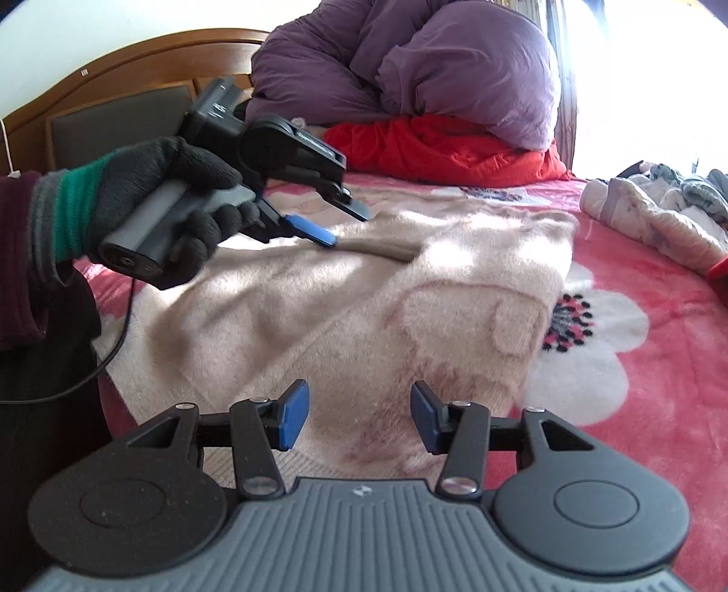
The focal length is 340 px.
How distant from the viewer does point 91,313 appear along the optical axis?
241 mm

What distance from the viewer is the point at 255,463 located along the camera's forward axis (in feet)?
0.21

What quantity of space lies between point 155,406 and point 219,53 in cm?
141.0

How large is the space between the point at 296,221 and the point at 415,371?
0.19 metres

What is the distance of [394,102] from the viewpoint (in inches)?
29.15

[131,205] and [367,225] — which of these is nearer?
[131,205]

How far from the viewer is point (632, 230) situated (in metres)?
0.38

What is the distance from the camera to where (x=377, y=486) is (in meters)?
0.06

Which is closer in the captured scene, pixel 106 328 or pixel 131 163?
pixel 131 163

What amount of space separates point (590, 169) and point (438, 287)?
87.06 inches

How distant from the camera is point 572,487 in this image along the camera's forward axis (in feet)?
0.17

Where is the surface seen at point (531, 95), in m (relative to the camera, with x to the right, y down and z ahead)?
(0.363, -0.449, 0.548)

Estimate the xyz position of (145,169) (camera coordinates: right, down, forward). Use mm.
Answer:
(-133, -86, 167)

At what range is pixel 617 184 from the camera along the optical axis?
1.294 ft

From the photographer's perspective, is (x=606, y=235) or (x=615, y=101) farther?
(x=615, y=101)

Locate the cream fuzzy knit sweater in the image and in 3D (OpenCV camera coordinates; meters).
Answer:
[364,310], at (0.003, 0.002, 0.230)

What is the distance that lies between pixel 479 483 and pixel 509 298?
0.20 m

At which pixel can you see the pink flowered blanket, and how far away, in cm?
(636, 409), 15.8 cm

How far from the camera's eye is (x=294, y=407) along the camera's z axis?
108 millimetres
